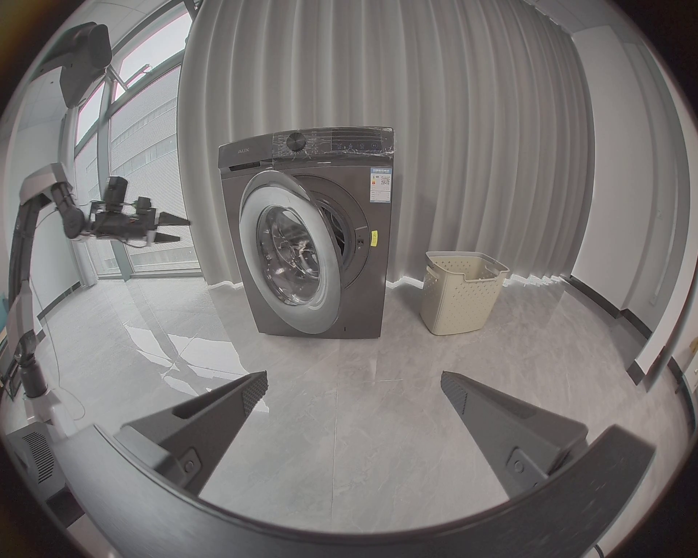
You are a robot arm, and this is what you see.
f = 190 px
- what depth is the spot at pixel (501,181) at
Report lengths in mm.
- I'd estimate 982 mm.
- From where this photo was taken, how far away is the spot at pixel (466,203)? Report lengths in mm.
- Its depth is about 1056 mm.
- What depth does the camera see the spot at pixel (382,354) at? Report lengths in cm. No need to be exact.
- Somewhere near 78 cm.
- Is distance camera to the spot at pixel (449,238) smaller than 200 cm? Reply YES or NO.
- YES
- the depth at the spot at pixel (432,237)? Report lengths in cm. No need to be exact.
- Somewhere near 116 cm.
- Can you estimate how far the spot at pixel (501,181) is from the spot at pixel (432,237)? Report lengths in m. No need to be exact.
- Somewhere around 0.65 m.
